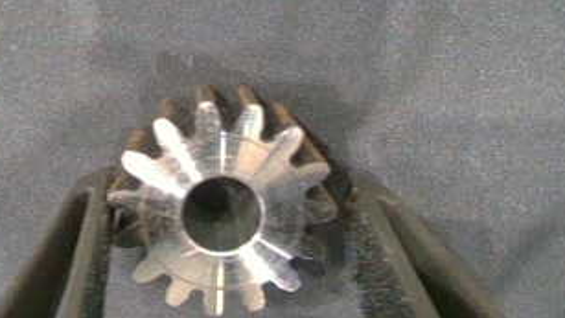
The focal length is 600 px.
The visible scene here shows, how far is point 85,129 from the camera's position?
0.124 metres

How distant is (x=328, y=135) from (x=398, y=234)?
3.0 cm

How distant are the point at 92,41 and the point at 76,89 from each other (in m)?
0.011

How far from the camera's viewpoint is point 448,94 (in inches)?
5.30

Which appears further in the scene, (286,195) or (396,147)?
(396,147)

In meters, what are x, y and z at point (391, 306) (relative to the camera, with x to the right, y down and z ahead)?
(0.017, 0.023, 0.097)

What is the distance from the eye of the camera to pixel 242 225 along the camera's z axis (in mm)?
118

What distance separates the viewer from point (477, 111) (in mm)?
137

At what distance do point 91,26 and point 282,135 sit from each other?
4.5 centimetres

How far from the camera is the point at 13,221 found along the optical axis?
0.417 feet

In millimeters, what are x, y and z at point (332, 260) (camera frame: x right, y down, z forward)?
(11, 24, 141)

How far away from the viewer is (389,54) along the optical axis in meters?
0.130

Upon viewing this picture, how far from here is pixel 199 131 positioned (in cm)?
11.1

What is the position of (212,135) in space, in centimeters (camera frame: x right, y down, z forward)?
(-1.3, -0.4, 11.1)

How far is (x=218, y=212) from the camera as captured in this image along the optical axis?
0.120m

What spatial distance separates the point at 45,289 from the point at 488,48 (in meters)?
0.100

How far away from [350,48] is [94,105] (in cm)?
5.4

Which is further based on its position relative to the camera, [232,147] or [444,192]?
[444,192]

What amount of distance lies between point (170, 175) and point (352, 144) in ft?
0.141

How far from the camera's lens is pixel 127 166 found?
0.361ft
